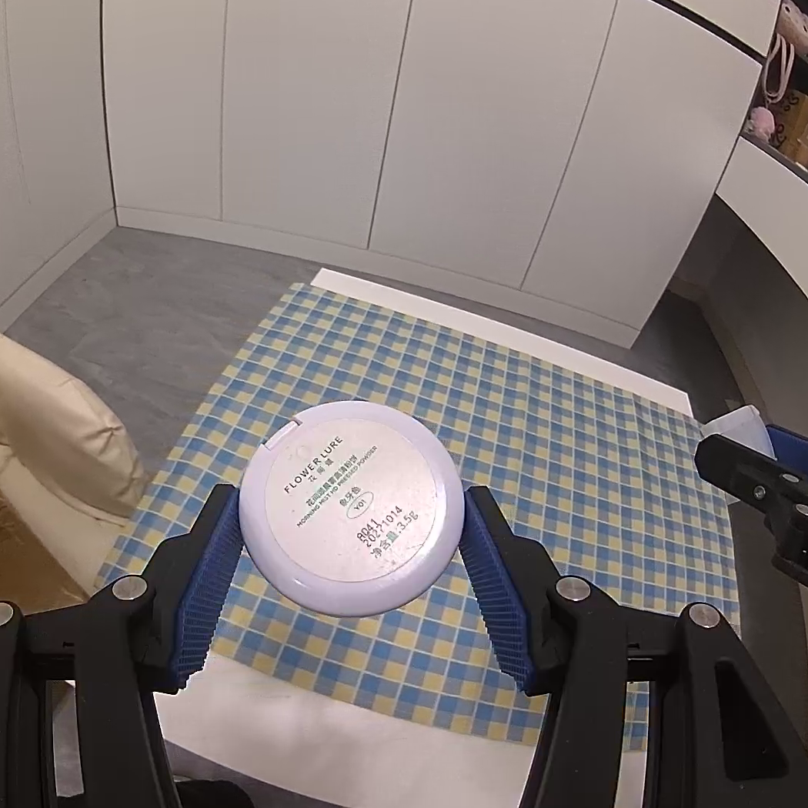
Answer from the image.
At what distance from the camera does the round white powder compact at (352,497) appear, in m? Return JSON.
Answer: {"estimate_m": 0.110}
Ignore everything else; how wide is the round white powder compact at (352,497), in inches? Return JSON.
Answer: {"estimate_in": 2.1}
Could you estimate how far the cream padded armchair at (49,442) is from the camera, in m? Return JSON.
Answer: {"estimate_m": 0.340}
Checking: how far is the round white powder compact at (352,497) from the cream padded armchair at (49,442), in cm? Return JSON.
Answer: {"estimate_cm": 34.3}
